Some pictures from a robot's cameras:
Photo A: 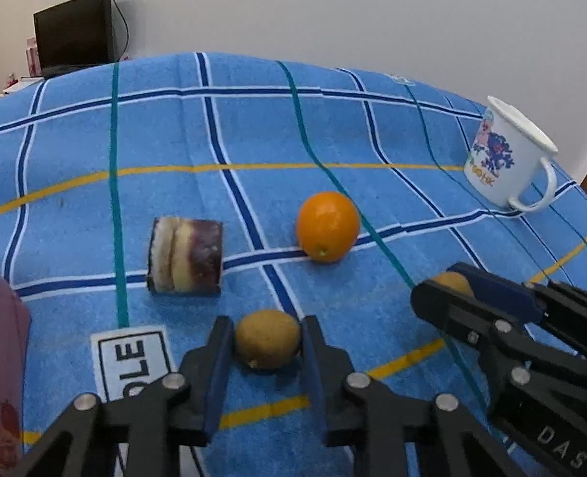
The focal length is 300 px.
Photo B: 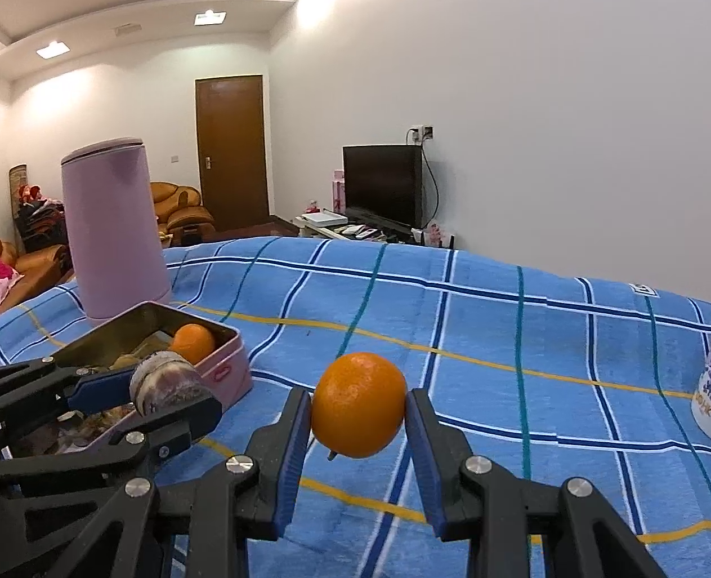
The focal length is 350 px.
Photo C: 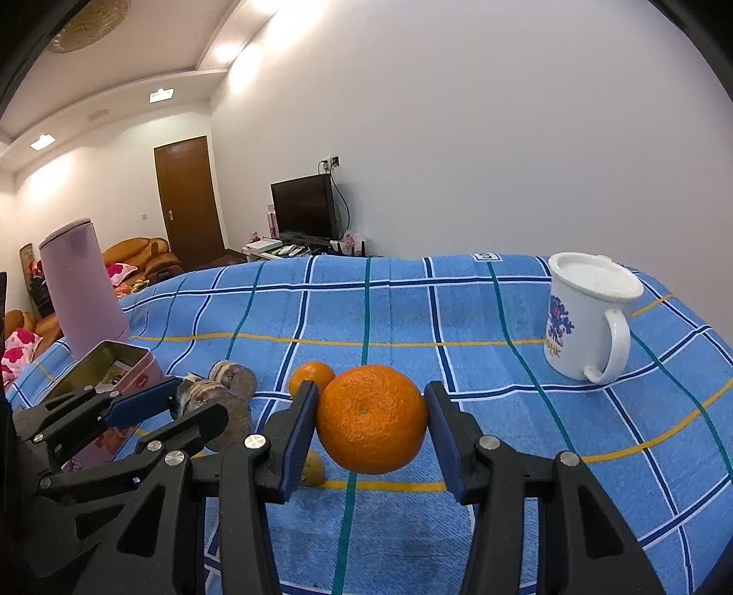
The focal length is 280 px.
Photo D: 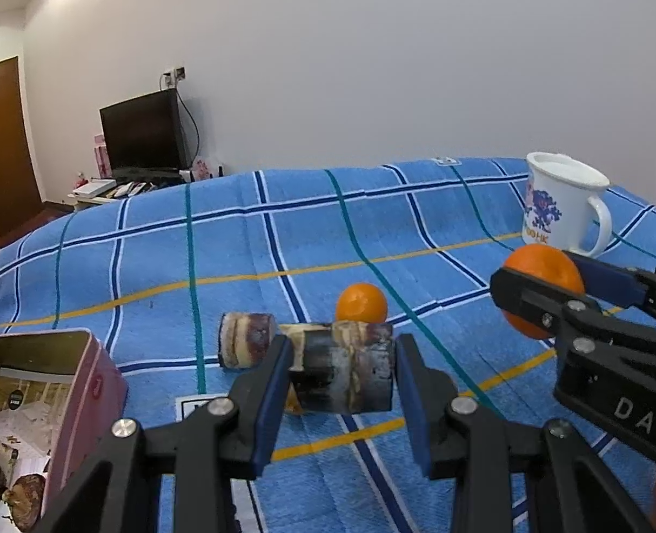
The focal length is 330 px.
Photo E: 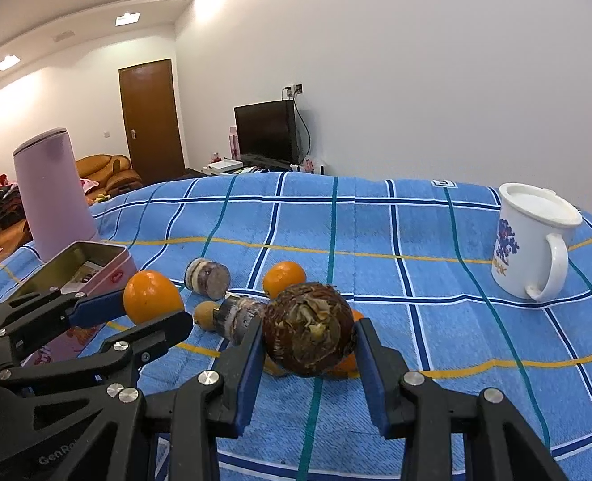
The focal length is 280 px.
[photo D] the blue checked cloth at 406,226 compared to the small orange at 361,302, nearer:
The small orange.
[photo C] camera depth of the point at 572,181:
779mm.
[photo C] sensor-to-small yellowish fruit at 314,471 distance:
152mm.
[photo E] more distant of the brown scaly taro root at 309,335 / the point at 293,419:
The point at 293,419.
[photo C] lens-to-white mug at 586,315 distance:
176mm.
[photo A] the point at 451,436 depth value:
53mm.
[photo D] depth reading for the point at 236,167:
1573mm.
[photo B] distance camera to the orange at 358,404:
110mm.
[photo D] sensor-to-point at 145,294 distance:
252mm.
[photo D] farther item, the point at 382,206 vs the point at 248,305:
The point at 382,206.
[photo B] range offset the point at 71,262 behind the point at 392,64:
791mm.
